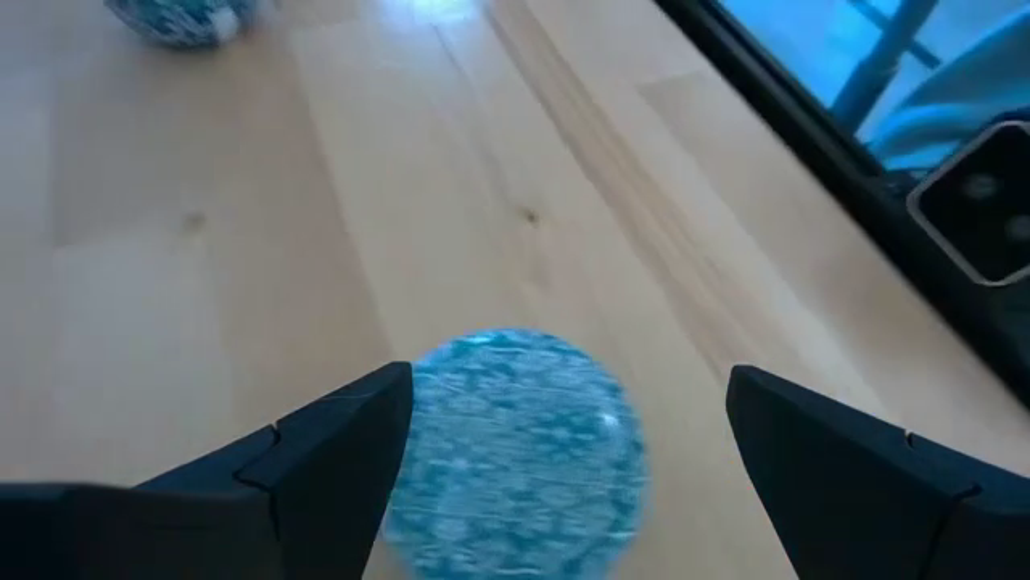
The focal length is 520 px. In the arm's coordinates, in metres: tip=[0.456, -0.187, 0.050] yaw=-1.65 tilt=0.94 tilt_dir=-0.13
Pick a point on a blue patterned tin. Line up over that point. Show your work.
Blue patterned tin: pixel (515, 453)
Going straight down, the gripper lands at: (561, 404)
Error right in the picture ≈ -0.010 m
Error up in the picture ≈ -0.011 m
Picture right, in the arm's axes = (cos(yaw), sin(yaw)) = (cos(-1.65), sin(-1.65)) = (-0.079, -0.997)
Picture up, in the arm's axes = (-sin(yaw), cos(yaw)) = (0.997, -0.079)
Move = error right × picture right + error up × picture up = -0.010 × (-0.079, -0.997) + (-0.011) × (0.997, -0.079) = (-0.010, 0.011) m
New position = tip + move = (0.456, -0.187) + (-0.010, 0.011) = (0.446, -0.176) m
Distance to move = √((-0.010)² + 0.011²) = 0.015 m
Lined up already (within 0.02 m)? 0.015 < 0.02, so yes
